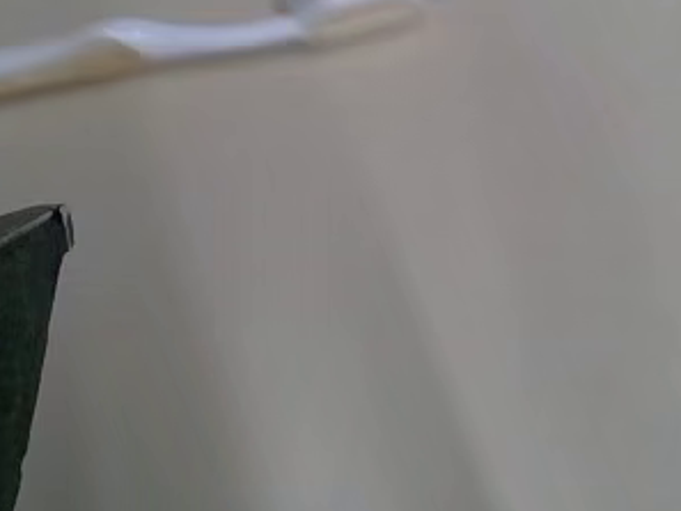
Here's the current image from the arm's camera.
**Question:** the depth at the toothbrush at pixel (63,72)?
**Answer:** 18.8 cm

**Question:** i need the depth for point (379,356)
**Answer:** 17.6 cm

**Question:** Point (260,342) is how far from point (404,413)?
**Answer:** 3.0 cm

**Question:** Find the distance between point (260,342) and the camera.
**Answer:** 17.5 cm

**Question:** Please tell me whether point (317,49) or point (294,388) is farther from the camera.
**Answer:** point (317,49)

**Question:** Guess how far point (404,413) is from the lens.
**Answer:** 17.2 cm

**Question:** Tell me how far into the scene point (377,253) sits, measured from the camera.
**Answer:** 18.5 cm

